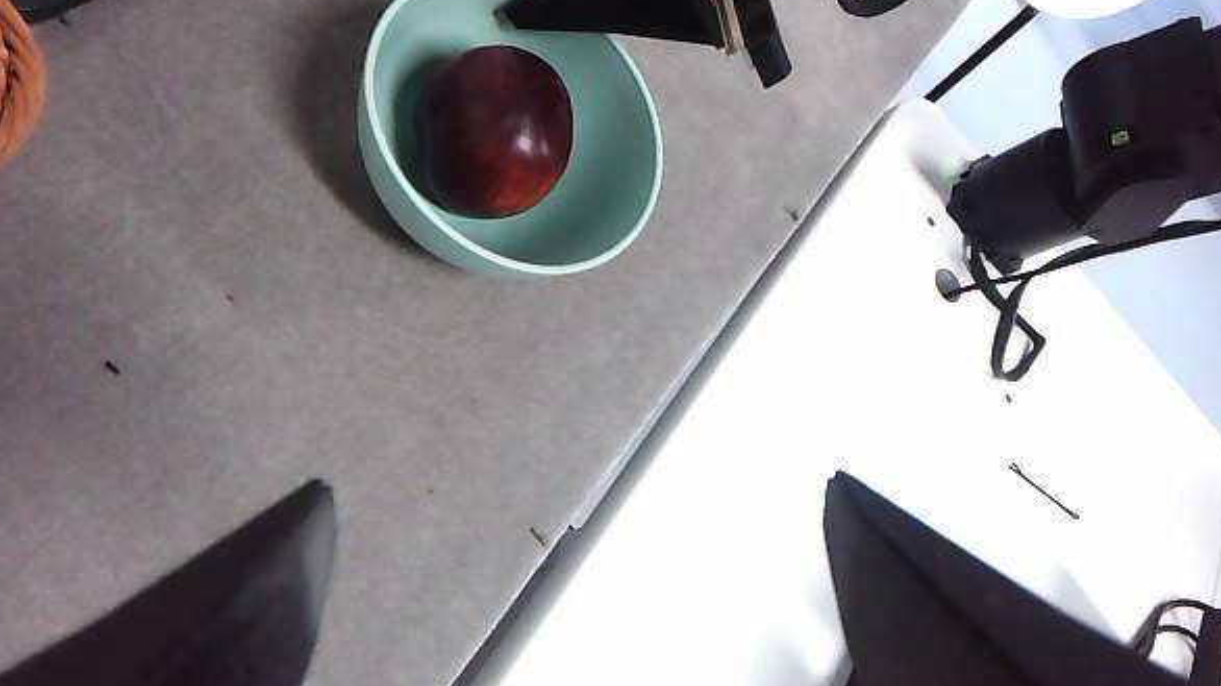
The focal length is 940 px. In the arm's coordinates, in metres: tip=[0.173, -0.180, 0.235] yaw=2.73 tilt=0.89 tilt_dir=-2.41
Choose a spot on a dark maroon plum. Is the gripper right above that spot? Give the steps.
Dark maroon plum: at (494, 111)
Going straight down, the gripper lands at: (276, 629)
Gap right in the image: about 0.042 m
Gap up in the image: about 0.170 m
Image right, in the arm's axes = (cos(yaw), sin(yaw)) = (cos(2.73), sin(2.73)) = (-0.916, 0.400)
Image up, in the arm's axes = (-sin(yaw), cos(yaw)) = (-0.400, -0.916)
Move = gap right * image right + gap up * image up = 0.042 * (-0.916, 0.400) + 0.170 * (-0.400, -0.916) = (-0.106, -0.139) m
Target = tip + move = (0.173, -0.180) + (-0.106, -0.139) = (0.067, -0.319) m
Length of the move = sqrt((-0.106)^2 + (-0.139)^2) = 0.175 m
Lined up (within 0.02 m)? 0.175 >= 0.02, so no
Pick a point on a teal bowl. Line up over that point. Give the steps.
Teal bowl: at (596, 209)
Going straight down, the gripper lands at: (276, 629)
Gap right in the image: about 0.098 m
Gap up in the image: about 0.157 m
Image right, in the arm's axes = (cos(yaw), sin(yaw)) = (cos(2.73), sin(2.73)) = (-0.916, 0.400)
Image up, in the arm's axes = (-sin(yaw), cos(yaw)) = (-0.400, -0.916)
Move = gap right * image right + gap up * image up = 0.098 * (-0.916, 0.400) + 0.157 * (-0.400, -0.916) = (-0.153, -0.105) m
Target = tip + move = (0.173, -0.180) + (-0.153, -0.105) = (0.020, -0.285) m
Length of the move = sqrt((-0.153)^2 + (-0.105)^2) = 0.186 m
Lined up already (within 0.02 m)? 0.186 >= 0.02, so no
